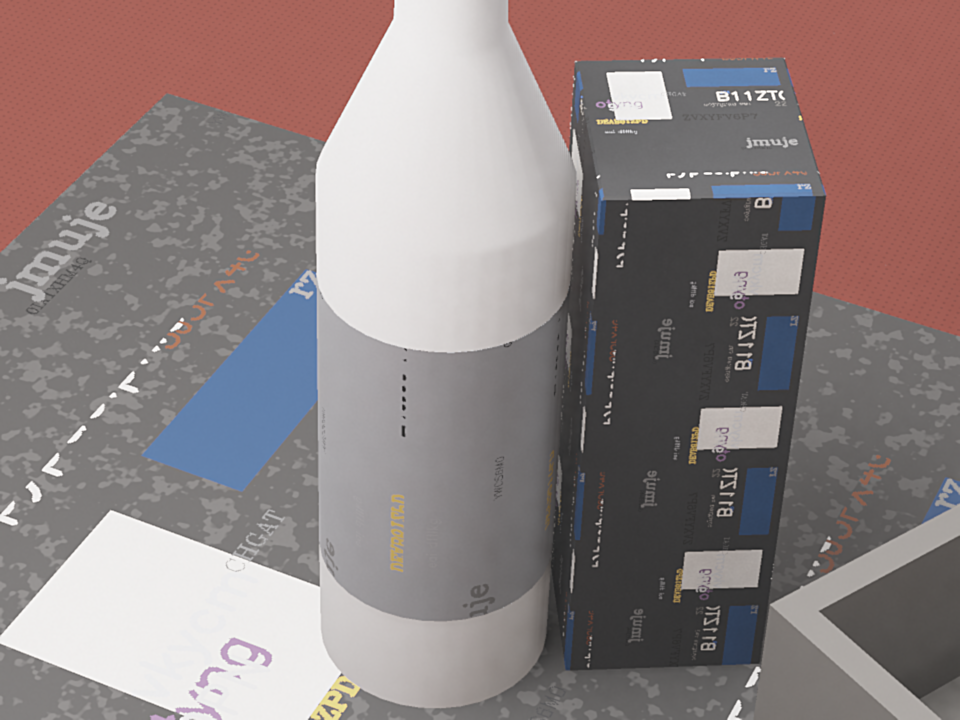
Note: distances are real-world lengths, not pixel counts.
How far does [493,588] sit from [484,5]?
0.202m

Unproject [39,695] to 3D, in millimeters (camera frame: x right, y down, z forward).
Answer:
(-143, 109, 854)

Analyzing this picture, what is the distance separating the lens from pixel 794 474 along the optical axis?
3.113ft

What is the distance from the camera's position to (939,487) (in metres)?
0.946

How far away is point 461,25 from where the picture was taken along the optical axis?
716 millimetres

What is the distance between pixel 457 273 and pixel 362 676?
0.175 metres

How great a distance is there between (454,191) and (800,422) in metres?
0.279

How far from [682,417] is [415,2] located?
164 millimetres

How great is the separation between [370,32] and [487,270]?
213.9 centimetres

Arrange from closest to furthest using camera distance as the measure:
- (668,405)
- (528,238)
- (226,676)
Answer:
(528,238) < (668,405) < (226,676)

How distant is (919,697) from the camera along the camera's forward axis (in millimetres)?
861

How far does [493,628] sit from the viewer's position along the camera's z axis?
0.839 metres

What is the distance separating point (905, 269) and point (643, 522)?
1771 millimetres

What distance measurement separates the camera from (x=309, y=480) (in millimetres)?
938

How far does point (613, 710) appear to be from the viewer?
85.7cm

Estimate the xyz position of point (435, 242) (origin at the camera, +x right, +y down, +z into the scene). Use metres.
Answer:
(-0.012, -0.033, 0.736)

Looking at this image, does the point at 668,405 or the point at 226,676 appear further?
the point at 226,676

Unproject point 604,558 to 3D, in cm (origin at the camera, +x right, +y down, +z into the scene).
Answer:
(4.0, 6.3, 83.8)

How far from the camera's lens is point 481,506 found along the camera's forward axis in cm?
80.2

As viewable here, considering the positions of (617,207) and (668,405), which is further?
(668,405)

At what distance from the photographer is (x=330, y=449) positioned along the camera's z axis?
81.1cm

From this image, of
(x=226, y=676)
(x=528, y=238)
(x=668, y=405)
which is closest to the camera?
(x=528, y=238)
